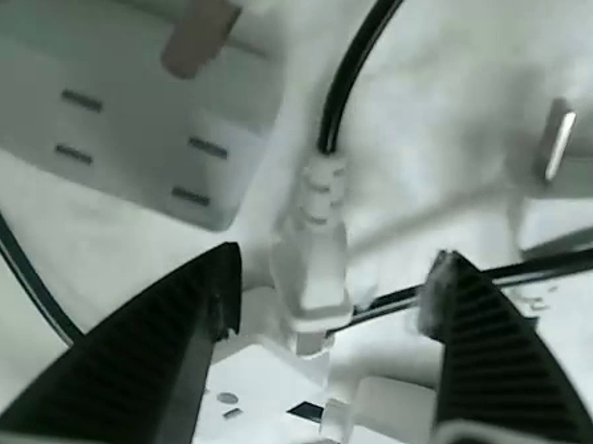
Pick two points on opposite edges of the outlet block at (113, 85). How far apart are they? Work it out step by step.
True span: about 3.2 cm
Endpoints: (78, 182), (140, 11)
Apparent span = sqrt((140 - 78)^2 + (182 - 11)^2) = 182 px
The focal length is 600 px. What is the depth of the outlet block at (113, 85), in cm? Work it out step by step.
Distance from the camera = focal length * true span / apparent span = 600 * 3.2 / 182 = 10.5 cm
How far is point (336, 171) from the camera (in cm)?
11.0
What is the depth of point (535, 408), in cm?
8.3
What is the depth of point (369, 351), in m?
0.16
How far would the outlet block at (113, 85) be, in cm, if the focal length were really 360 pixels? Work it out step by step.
Distance from the camera = focal length * true span / apparent span = 360 * 3.2 / 182 = 6.3 cm
